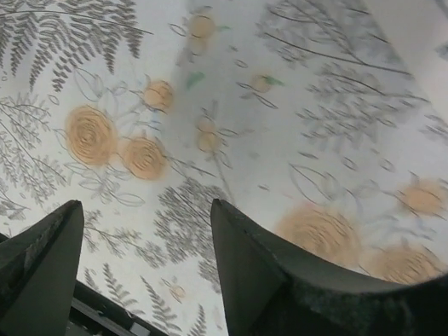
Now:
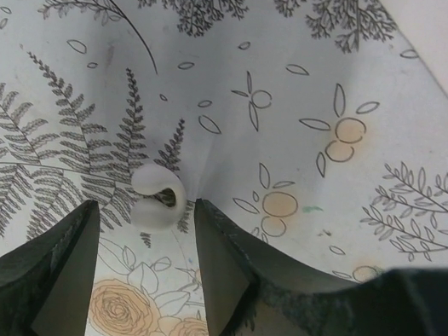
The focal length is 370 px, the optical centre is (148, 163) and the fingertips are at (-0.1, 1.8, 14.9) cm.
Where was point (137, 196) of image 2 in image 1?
[106, 30]
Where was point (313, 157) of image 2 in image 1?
out of view
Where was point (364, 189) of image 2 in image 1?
[257, 8]
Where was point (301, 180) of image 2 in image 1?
[216, 4]
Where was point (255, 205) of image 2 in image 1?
[184, 28]
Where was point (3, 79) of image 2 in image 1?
out of view
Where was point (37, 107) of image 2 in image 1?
out of view
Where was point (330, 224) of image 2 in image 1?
[236, 40]
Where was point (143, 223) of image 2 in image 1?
[109, 52]
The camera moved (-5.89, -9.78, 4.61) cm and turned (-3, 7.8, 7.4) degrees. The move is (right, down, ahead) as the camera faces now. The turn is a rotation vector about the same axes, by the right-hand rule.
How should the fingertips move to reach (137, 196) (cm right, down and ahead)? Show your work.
Same point in image 1: (106, 30)
Lens distortion: small
With the camera's turn undone = (106, 30) rotated by (3, -7.8, -7.4) degrees = (33, 14)
Disparity in y = 14 − 196 = -182 px
Pixels from centre = 14 − 163 = -149 px
Depth = (focal length × move down − pixels from centre × move ahead) ÷ disparity = (370 × (-9.78) − (-149) × 4.61) ÷ (-182) = (-3618.6 − (-686.89)) ÷ (-182) = -2931.71 ÷ (-182) = 16.1 cm
Right of the camera = (x − centre x) × depth ÷ focal length = (137 − 148) × 16.1 ÷ 370 = -0.5 cm
Down from the camera = (y − centre y) × depth ÷ focal length = (196 − 163) × 16.1 ÷ 370 = 1.4 cm
From the fingertips = (right, down, depth) − fingertips = (-0.5, 1.4, 16.1) − (-0.1, 1.8, 14.9) = (-0.4, -0.4, 1.2) cm
Would the fingertips close on that exact spot? maybe
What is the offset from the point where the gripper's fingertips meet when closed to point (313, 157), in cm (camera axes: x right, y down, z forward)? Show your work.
Same point in image 1: out of view, so can't triangulate
Depth ≈ 13.2 cm
Right of the camera = (x − centre x) × depth ÷ focal length = (313 − 148) × 13.2 ÷ 370 = 5.9 cm
Down from the camera = (y − centre y) × depth ÷ focal length = (157 − 163) × 13.2 ÷ 370 = -0.2 cm
From the fingertips = (right, down, depth) − fingertips = (5.9, -0.2, 13.2) − (-0.1, 1.8, 14.9) = (6.0, -2.0, -1.7) cm
Would the fingertips close on that exact spot? no
